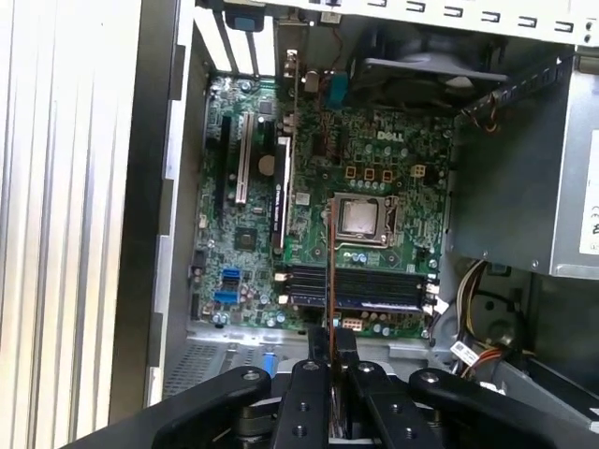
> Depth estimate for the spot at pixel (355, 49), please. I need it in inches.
Depth: 10.1 in.
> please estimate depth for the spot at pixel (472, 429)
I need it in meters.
0.094 m, roughly.
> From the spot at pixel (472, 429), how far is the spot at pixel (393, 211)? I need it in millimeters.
Approximately 289 mm.
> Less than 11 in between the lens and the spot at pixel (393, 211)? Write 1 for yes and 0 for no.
0
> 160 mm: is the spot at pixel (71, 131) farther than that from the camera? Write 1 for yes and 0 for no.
1
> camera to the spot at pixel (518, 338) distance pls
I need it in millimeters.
Around 392 mm.
